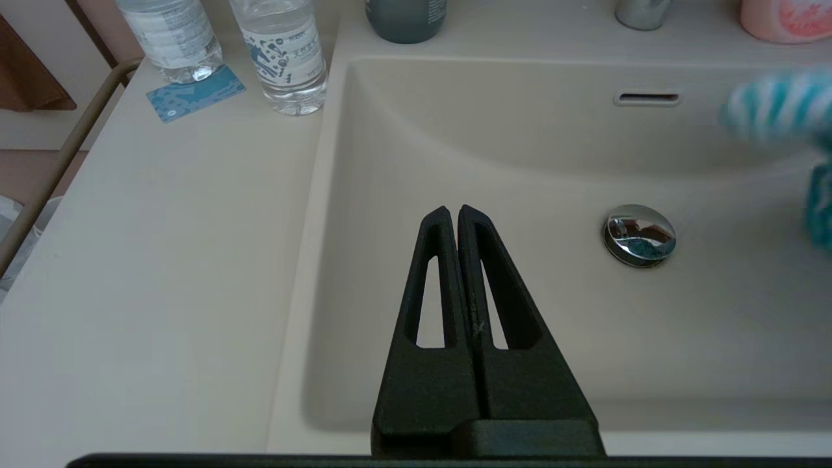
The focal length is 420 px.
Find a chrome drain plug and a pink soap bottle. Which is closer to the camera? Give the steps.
Chrome drain plug: at (637, 231), depth ≈ 41.9 cm
Pink soap bottle: at (790, 21), depth ≈ 38.0 cm
Compare the depths: 38.0 < 41.9
Closer: pink soap bottle
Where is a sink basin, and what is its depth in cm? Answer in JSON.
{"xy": [694, 342], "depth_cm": 36.5}
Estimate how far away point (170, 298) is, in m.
0.316
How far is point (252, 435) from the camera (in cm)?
26.3
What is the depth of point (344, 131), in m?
0.346
